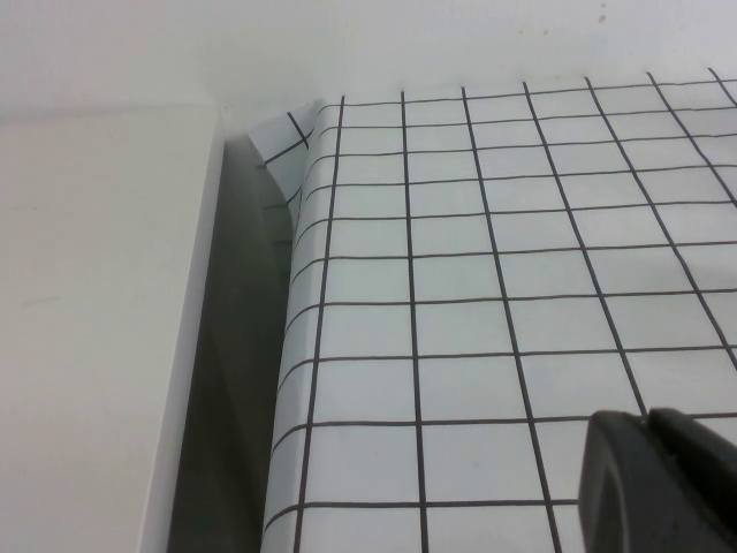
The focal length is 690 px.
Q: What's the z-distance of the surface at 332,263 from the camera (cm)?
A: ~40.2 centimetres
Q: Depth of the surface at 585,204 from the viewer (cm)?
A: ~42.4 centimetres
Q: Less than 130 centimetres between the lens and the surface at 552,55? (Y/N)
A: Y
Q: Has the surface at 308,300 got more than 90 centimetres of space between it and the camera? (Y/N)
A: N
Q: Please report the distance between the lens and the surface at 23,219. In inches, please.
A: ~18.4 inches
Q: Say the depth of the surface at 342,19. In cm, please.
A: ~52.1 centimetres
